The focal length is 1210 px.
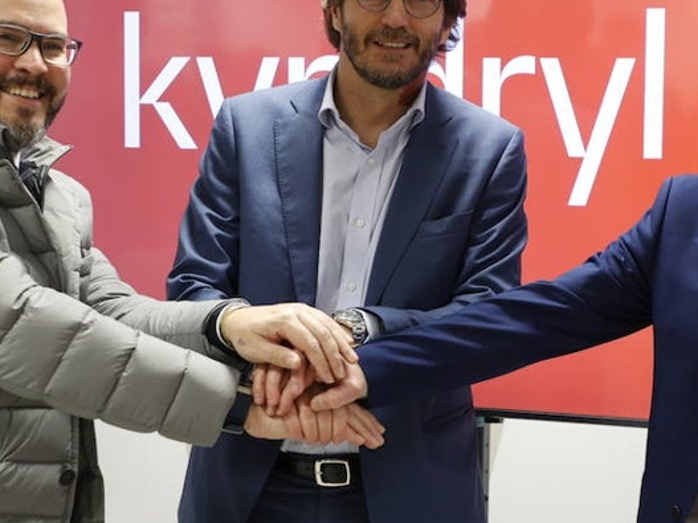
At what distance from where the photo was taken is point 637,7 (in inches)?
107

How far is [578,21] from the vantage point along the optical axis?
9.08 feet

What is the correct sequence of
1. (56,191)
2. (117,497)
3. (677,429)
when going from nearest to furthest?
(677,429) → (56,191) → (117,497)

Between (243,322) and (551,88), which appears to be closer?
(243,322)

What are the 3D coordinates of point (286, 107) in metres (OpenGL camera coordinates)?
(-0.11, 0.28, -2.18)

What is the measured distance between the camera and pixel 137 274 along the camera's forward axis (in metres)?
3.14

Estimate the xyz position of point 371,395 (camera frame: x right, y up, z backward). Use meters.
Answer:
(0.04, -0.22, -2.02)

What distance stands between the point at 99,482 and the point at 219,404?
0.92 feet

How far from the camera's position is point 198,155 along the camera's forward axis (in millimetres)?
3046

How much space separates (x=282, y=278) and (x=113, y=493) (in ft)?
5.25

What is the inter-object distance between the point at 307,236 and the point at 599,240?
3.08ft

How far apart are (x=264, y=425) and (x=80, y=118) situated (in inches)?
53.4

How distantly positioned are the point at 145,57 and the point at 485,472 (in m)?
1.32

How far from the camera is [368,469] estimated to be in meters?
2.04

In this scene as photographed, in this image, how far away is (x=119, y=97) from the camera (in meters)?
3.08

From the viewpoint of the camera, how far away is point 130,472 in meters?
3.51

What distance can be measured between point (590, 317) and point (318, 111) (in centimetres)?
60

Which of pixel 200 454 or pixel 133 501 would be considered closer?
pixel 200 454

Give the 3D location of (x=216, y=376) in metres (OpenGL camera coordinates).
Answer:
(-0.21, -0.18, -1.96)

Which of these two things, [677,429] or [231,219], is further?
[231,219]

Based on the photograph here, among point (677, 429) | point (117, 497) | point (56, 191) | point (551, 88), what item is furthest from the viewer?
point (117, 497)

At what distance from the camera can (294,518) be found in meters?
2.08

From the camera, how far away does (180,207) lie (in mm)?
3077
